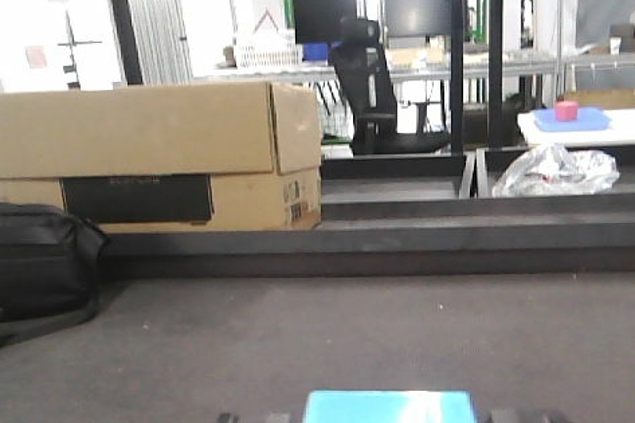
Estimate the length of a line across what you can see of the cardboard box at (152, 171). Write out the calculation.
True span ~ 21.3 cm
Edges: (150, 87), (154, 229)
Apparent span = sqrt((154 - 150)**2 + (229 - 87)**2) = 142 px
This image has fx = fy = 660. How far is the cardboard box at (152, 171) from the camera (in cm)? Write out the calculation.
Distance = focal length * true span / apparent span = 660 * 21.3 / 142 = 99.0 cm
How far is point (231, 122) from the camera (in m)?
0.97
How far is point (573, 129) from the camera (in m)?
2.10
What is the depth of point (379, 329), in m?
0.84
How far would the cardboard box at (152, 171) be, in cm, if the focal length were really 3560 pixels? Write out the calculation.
Distance = focal length * true span / apparent span = 3560 * 21.3 / 142 = 534.0 cm
